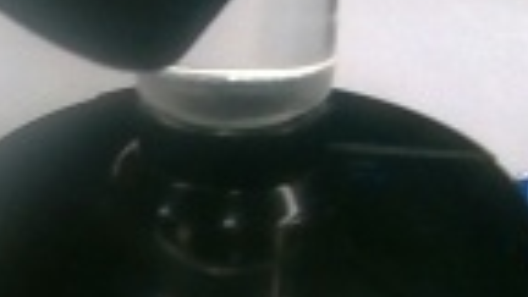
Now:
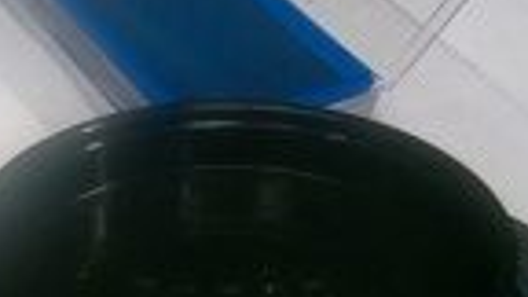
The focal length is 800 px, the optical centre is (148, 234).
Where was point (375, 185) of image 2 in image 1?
moved
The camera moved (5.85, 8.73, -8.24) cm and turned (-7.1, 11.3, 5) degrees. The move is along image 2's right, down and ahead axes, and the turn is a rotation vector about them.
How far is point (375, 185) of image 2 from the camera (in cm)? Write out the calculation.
In image 1: it moved, so can't triangulate
Depth ≈ 11.5 cm
